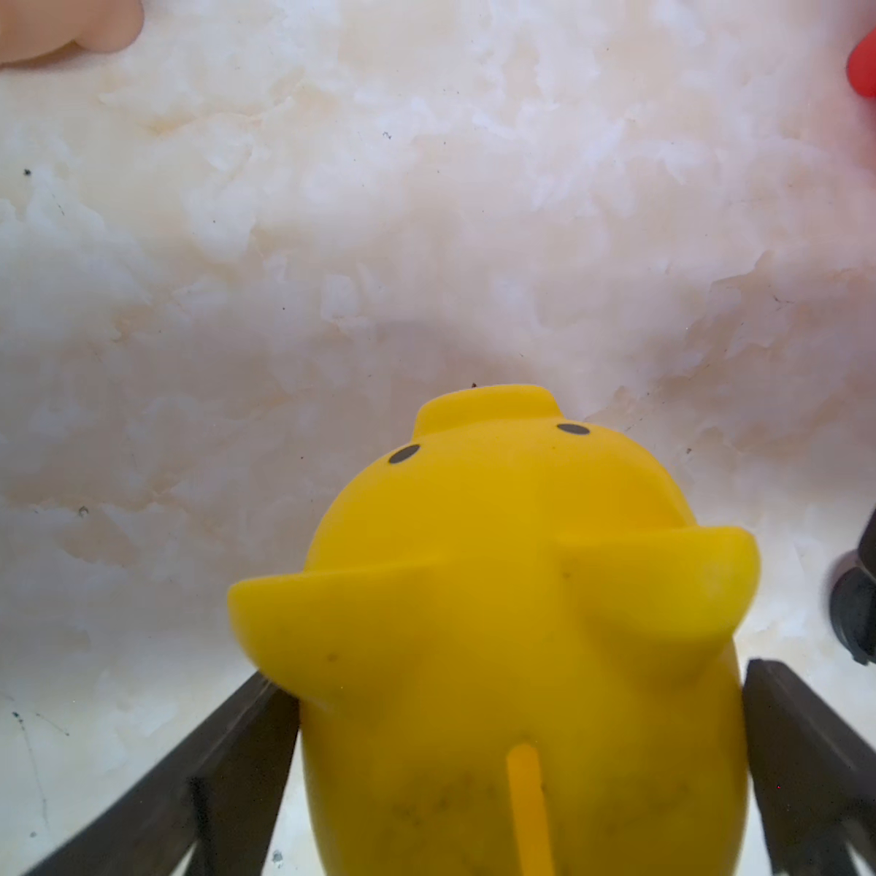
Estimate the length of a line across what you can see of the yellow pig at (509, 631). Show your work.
Actual size ≈ 7.4 cm
Endpoints: (235, 631), (734, 631)
Size in pixels = 734 - 235 = 499 px
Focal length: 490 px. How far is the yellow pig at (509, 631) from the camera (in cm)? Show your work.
Distance = focal length × actual size / size in pixels = 490 × 7.4 / 499 = 7.3 cm
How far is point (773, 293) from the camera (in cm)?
19.6
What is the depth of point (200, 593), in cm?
16.7
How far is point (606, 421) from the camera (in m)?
0.185
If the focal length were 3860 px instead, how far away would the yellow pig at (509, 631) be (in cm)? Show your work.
Distance = focal length × actual size / size in pixels = 3860 × 7.4 / 499 = 57.2 cm
